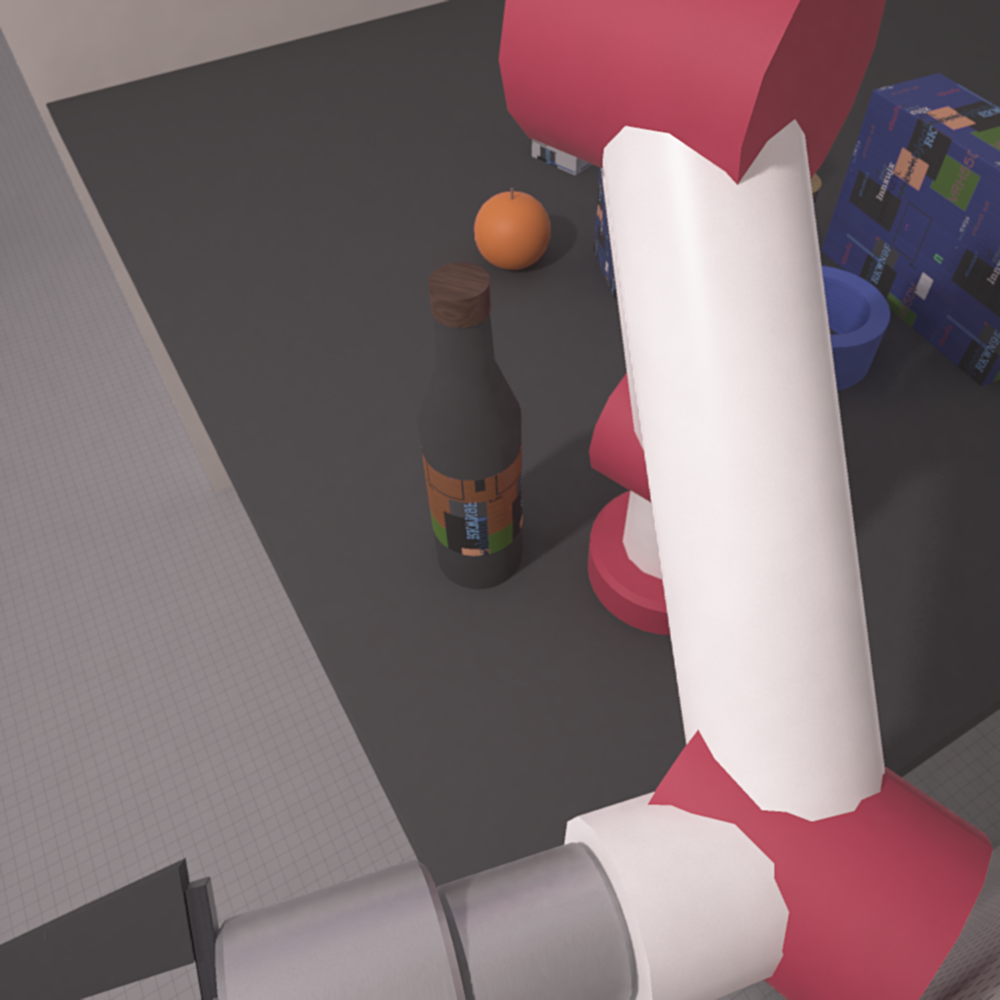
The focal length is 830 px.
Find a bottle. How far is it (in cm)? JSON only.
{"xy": [470, 437], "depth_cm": 45.4}
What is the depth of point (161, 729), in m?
1.310
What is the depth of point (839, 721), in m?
0.244
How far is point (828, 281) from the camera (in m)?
0.698
